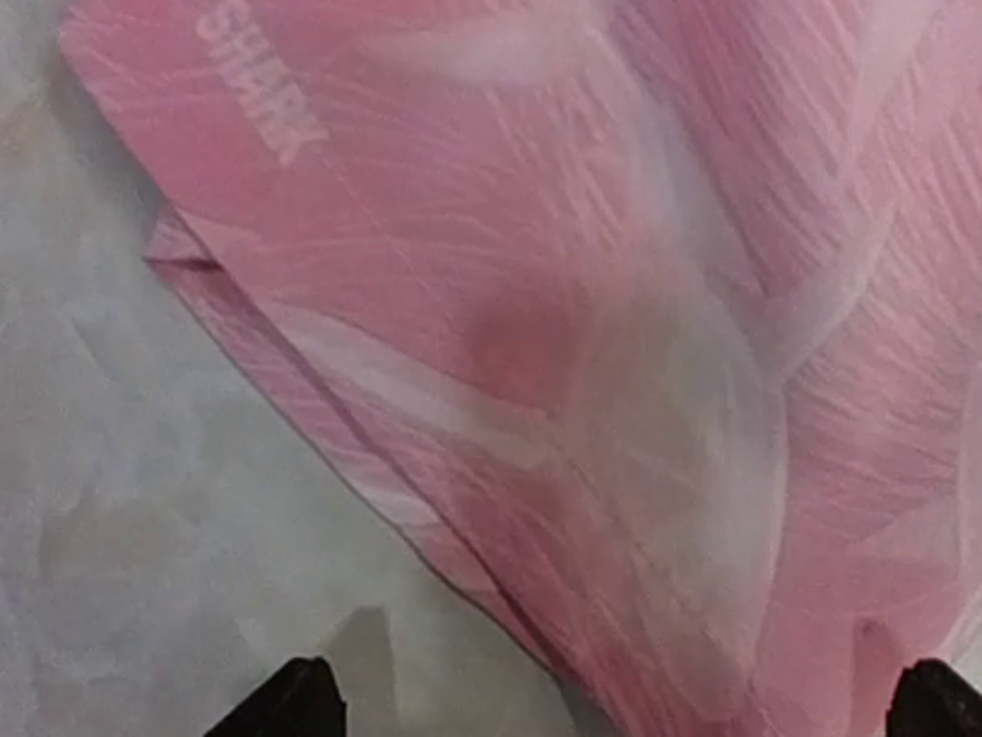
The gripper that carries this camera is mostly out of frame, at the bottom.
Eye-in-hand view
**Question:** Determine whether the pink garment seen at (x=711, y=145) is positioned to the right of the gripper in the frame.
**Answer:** yes

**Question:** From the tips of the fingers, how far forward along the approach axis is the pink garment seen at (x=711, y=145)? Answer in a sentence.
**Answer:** The approach-axis offset between the TCP and the pink garment seen at (x=711, y=145) is 2 inches.

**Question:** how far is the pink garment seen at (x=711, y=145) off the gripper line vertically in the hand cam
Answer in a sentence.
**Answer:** In the gripper's frame, the pink garment seen at (x=711, y=145) sits relative to its pointing line, up or down, at 2 inches up.

